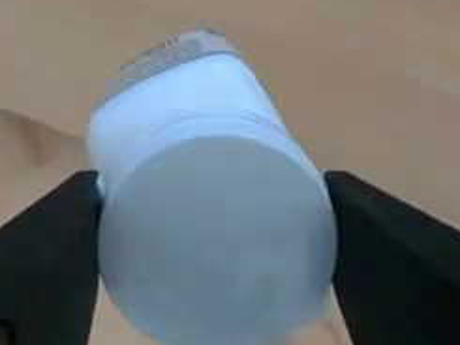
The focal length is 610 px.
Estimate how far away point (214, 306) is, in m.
0.098
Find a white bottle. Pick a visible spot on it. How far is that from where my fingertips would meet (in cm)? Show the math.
Where the fingertips would meet: at (218, 192), depth ≈ 10.9 cm
White bottle: at (216, 225), depth ≈ 9.5 cm
Forward = object depth - fingertip depth = 9.5 - 10.9 = -1.4 cm
Right of the fingertips ≈ -0.2 cm
Down from the fingertips ≈ 0.3 cm
Straight-line distance = √(forward² + right² + down²) = √((-1.4)² + (-0.2)² + 0.3²) = 1.4 cm
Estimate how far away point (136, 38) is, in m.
0.278
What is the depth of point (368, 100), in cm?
25.2
